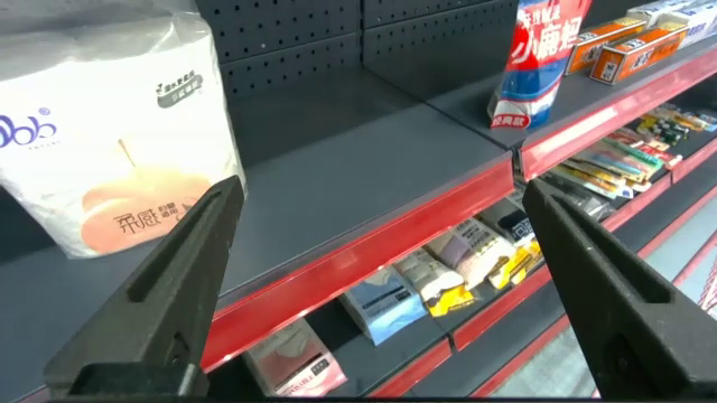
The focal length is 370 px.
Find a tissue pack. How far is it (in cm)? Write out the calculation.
Location: (382, 302)
Endpoints: (356, 321), (411, 286)
Size in pixels = √((411 - 356)² + (321 - 286)²) = 65 px
Real size ≈ 12.6 cm
Distance = focal length · real size / size in pixels = 370 · 12.6 / 65 = 71.7 cm
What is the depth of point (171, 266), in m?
0.089
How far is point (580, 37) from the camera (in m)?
0.535
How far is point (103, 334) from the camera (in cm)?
7.1
